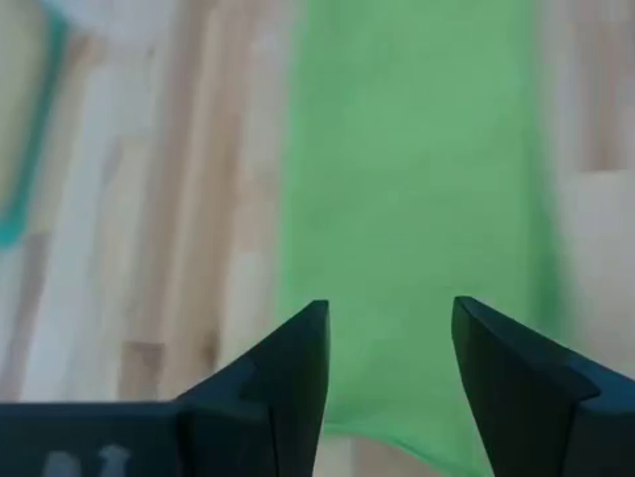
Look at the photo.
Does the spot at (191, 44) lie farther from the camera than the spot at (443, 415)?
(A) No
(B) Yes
(B) Yes
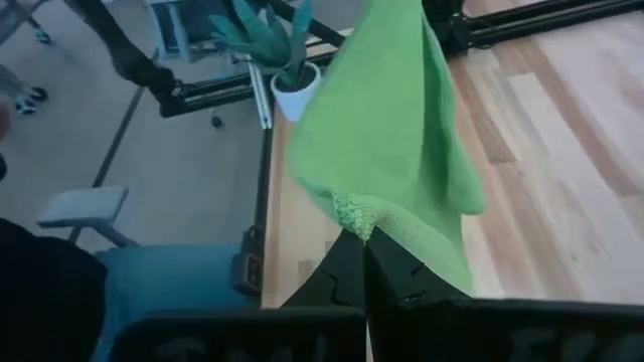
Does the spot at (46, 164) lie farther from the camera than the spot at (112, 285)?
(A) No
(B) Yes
(B) Yes
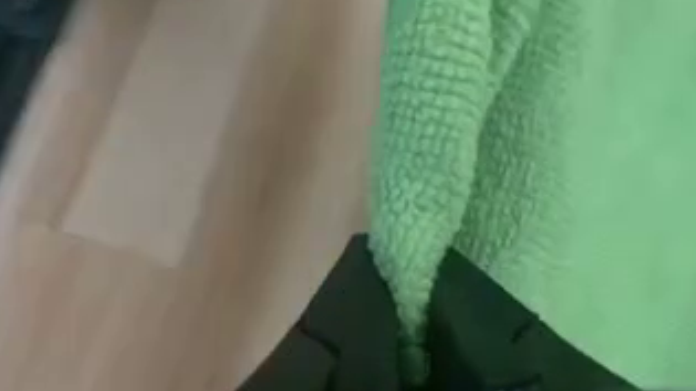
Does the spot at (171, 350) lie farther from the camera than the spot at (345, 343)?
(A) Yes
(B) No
(A) Yes
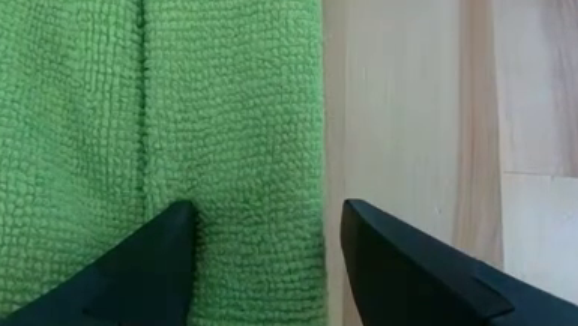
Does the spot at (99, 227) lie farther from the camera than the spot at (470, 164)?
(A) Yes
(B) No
(B) No
